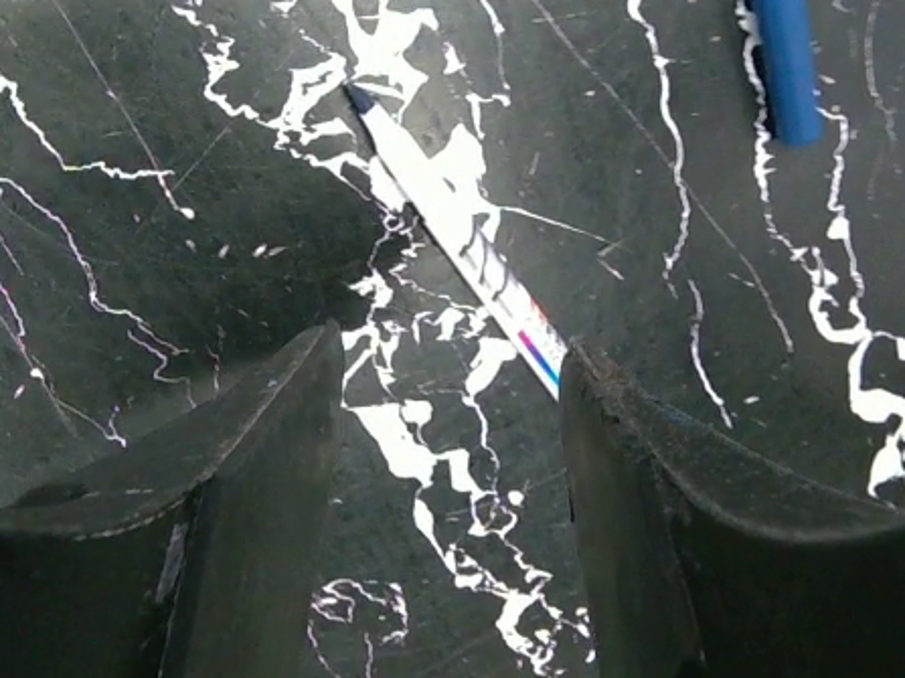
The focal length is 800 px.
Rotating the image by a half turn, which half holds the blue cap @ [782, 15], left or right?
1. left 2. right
1
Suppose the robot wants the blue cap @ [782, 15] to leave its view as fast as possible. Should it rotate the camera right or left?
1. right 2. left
2
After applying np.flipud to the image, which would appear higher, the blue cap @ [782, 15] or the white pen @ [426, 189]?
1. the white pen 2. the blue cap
1
